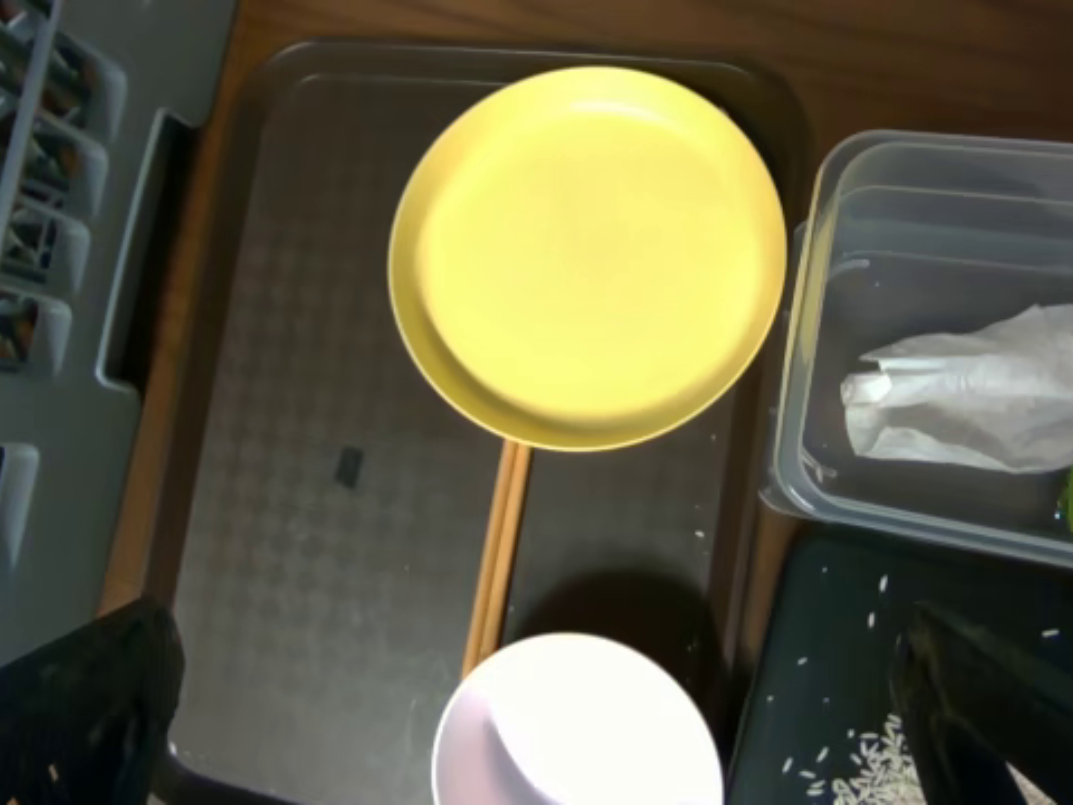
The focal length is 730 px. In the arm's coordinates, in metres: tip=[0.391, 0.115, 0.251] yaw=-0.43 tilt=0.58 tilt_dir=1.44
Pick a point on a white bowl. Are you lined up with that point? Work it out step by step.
White bowl: at (571, 725)
Spot straight below the gripper: (631, 539)
Gap right in the image ≈ -0.029 m
Gap up in the image ≈ -0.086 m
Image right, in the arm's axes = (cos(yaw), sin(yaw)) = (cos(-0.43), sin(-0.43)) = (0.909, -0.417)
Image up, in the arm's axes = (-sin(yaw), cos(yaw)) = (0.417, 0.909)
Move = gap right * image right + gap up * image up = -0.029 * (0.909, -0.417) + (-0.086) * (0.417, 0.909) = (-0.062, -0.066) m
Goal = tip + move = (0.391, 0.115) + (-0.062, -0.066) = (0.329, 0.049) m
Distance to move = sqrt((-0.062)^2 + (-0.066)^2) = 0.091 m
Lined up (within 0.02 m)? 0.091 >= 0.02, so no
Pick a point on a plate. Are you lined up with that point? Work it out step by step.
Plate: at (591, 235)
Spot straight below the gripper: (631, 539)
Gap right in the image ≈ -0.018 m
Gap up in the image ≈ 0.148 m
Image right, in the arm's axes = (cos(yaw), sin(yaw)) = (cos(-0.43), sin(-0.43)) = (0.909, -0.417)
Image up, in the arm's axes = (-sin(yaw), cos(yaw)) = (0.417, 0.909)
Move = gap right * image right + gap up * image up = -0.018 * (0.909, -0.417) + 0.148 * (0.417, 0.909) = (0.045, 0.142) m
Goal = tip + move = (0.391, 0.115) + (0.045, 0.142) = (0.436, 0.257) m
Distance to move = sqrt(0.045^2 + 0.142^2) = 0.149 m
Lined up (within 0.02 m)? 0.149 >= 0.02, so no
